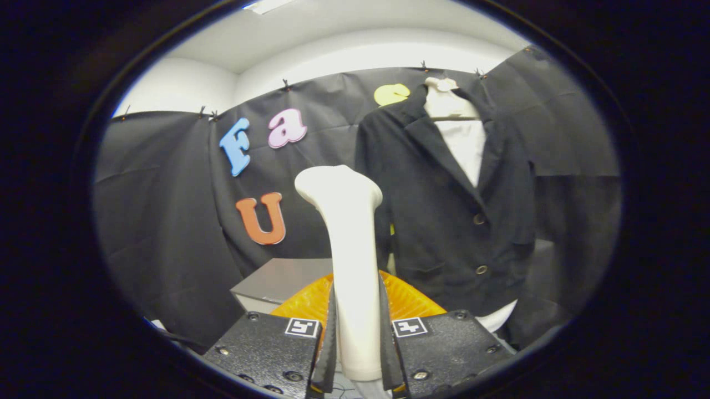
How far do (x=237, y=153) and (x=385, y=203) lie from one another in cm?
87.4

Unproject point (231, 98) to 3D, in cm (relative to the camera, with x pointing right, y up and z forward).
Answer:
(-88.3, 81.2, 75.9)

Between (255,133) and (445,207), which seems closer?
(445,207)

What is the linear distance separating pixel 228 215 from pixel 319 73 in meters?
1.03

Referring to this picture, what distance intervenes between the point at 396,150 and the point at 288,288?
0.49m

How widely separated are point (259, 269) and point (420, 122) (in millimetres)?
716

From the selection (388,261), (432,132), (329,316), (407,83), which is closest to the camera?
(329,316)

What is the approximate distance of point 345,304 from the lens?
9.5 cm

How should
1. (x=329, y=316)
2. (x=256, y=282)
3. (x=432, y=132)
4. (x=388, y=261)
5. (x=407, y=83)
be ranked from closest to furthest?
1. (x=329, y=316)
2. (x=432, y=132)
3. (x=388, y=261)
4. (x=256, y=282)
5. (x=407, y=83)

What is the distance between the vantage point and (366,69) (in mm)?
704

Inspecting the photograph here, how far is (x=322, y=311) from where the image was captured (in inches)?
3.26

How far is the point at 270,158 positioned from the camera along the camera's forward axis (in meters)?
0.74

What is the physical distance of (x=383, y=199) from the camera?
327mm

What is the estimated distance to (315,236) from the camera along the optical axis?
0.77 m

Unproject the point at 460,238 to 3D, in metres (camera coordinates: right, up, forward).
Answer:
(0.186, -0.077, 0.286)

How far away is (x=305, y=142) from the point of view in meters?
0.73

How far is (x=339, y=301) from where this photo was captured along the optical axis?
9.7 centimetres

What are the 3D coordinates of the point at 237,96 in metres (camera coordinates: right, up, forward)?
(-0.826, 0.811, 0.756)

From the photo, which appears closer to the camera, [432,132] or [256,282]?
[432,132]

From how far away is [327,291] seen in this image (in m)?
0.11

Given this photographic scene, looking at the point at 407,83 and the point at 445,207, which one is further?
the point at 407,83

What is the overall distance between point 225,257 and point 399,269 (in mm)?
957

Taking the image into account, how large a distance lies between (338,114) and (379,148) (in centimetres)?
55.1
